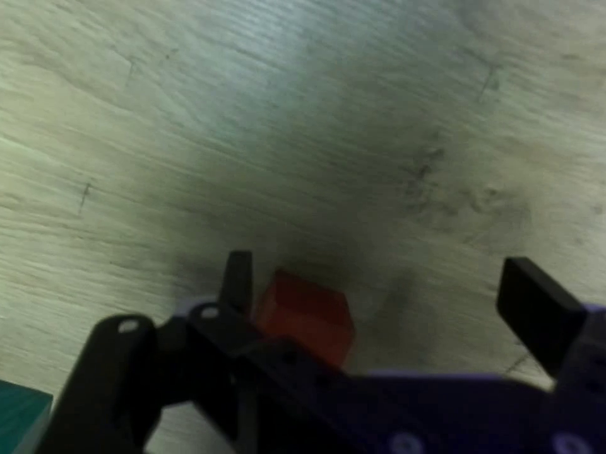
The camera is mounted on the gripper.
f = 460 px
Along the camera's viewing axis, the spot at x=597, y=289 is 25 centimetres out.
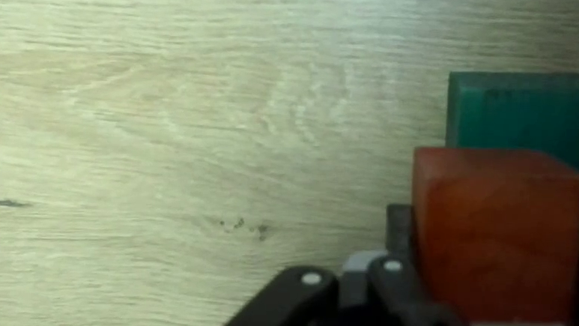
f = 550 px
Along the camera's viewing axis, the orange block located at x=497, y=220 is 13 centimetres out.
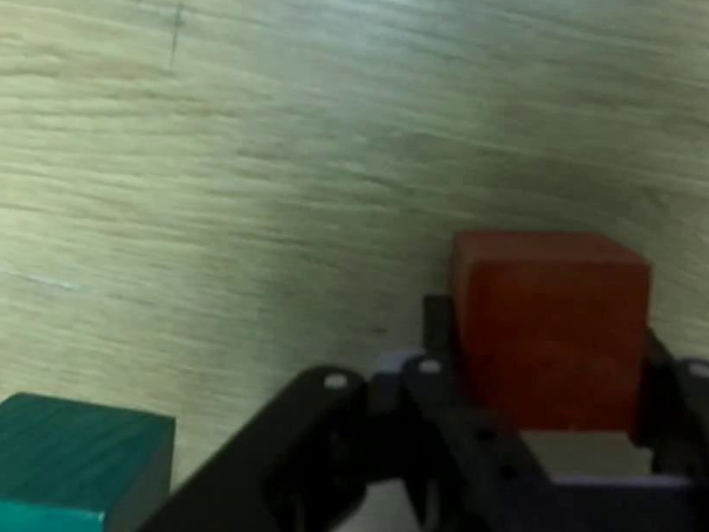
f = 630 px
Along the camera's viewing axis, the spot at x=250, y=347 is 20 centimetres out.
